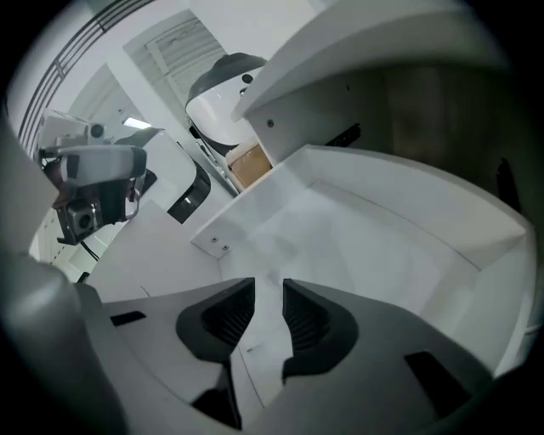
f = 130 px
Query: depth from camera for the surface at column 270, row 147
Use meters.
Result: It's 0.229 m away.
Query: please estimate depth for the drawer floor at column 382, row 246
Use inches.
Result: Approximately 4.9 in.
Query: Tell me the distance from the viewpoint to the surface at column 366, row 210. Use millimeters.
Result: 165 mm or so.
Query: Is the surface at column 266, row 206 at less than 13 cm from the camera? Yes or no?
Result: no
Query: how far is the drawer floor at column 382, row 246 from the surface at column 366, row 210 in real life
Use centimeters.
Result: I get 6.2 cm.
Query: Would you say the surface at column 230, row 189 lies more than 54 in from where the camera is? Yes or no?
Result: no
